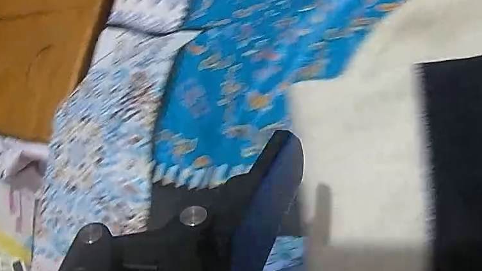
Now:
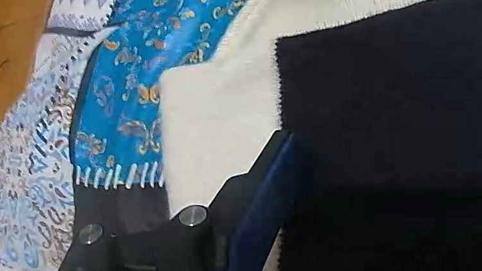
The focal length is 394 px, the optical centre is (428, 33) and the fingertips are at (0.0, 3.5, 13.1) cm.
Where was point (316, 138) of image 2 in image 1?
[453, 151]
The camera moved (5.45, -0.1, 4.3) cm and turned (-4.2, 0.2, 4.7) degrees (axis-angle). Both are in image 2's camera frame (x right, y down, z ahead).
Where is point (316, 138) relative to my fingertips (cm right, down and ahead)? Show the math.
In image 1: (453, 151)
Lens distortion: small
With the camera's turn undone = (453, 151) rotated by (4.2, -0.2, -4.7) degrees = (459, 118)
Disparity in x = 459 − 316 = 143 px
Pixels from centre = 459 − 428 = 31 px
Depth = (focal length × move right − pixels from centre × move ahead) / disparity = (394 × 5.45 − 31 × 4.3) / 143 = (2147.3 − 133.3) / 143 = 2014 / 143 = 14.1 cm
Right of the camera ≈ -4.2 cm
Down from the camera ≈ 4.0 cm
Offset = (right, down, depth) − fingertips = (-4.2, 4.0, 14.1) − (0.0, 3.5, 13.1) = (-4.2, 0.5, 1.0) cm
Between the fingers? maybe
